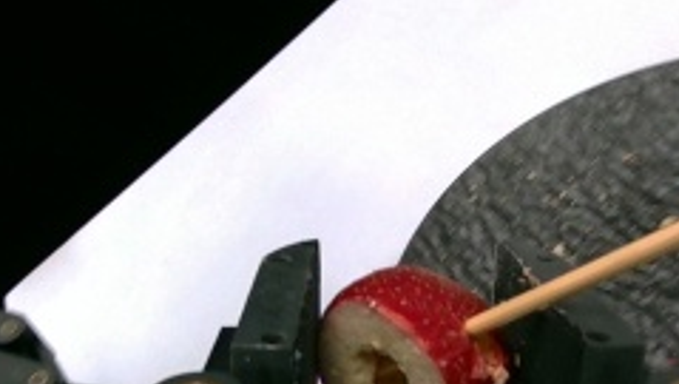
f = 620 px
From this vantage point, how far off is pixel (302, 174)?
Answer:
Somewhere near 38.1 cm.
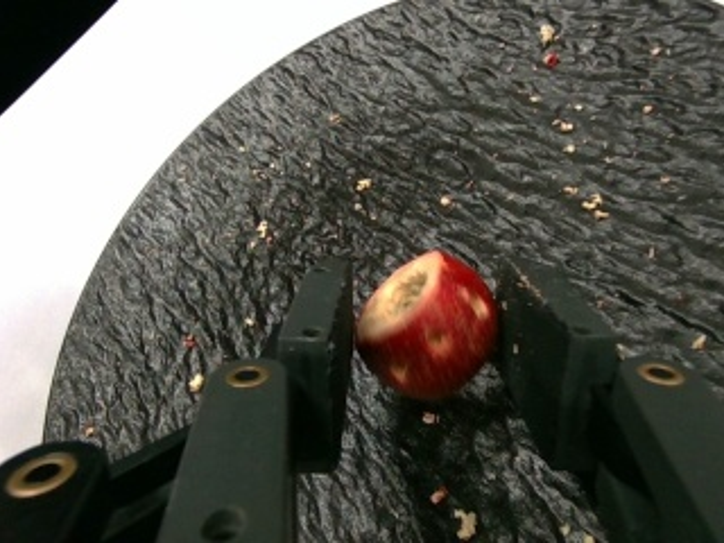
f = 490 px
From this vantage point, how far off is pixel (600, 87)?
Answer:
Somewhere near 12.3 cm.
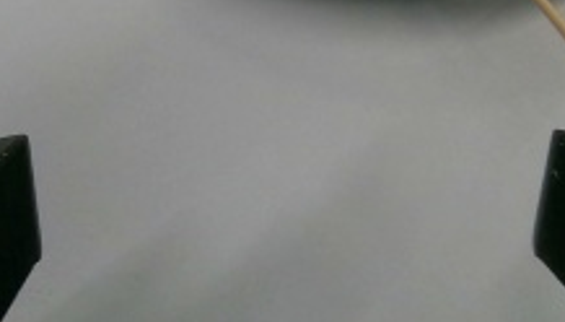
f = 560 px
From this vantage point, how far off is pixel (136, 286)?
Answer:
Somewhere near 12.6 cm.
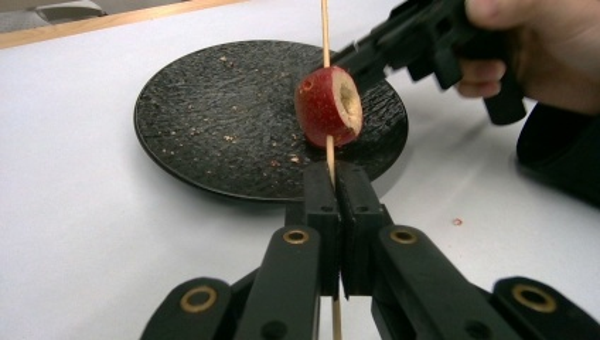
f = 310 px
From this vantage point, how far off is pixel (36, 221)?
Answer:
Somewhere near 17.7 cm.
